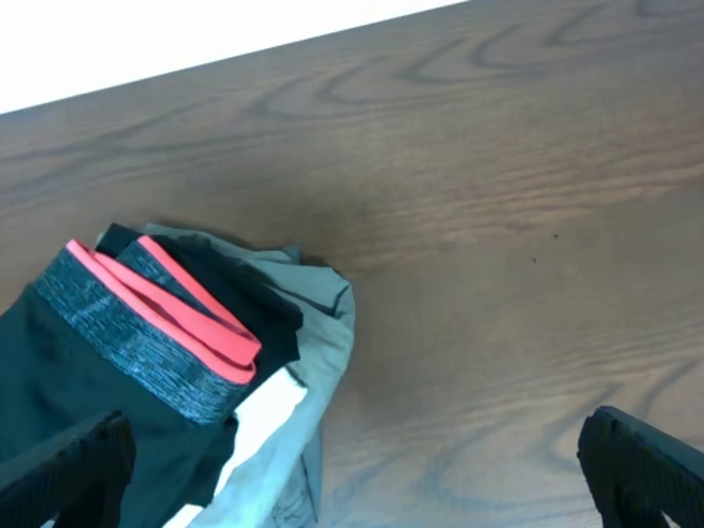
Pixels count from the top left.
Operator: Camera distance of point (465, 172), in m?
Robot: 0.553
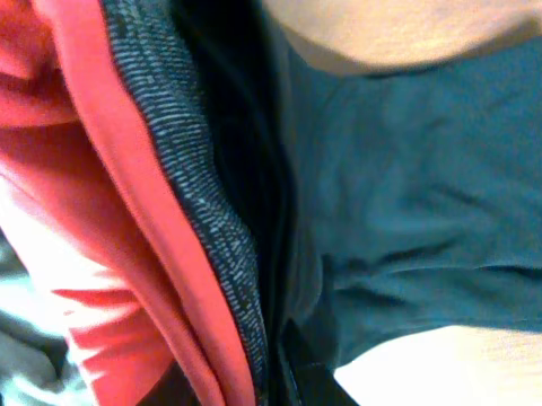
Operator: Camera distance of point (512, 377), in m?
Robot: 0.292
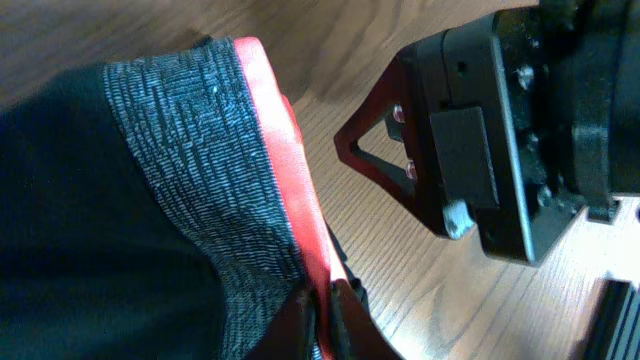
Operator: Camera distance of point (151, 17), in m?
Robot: 0.202
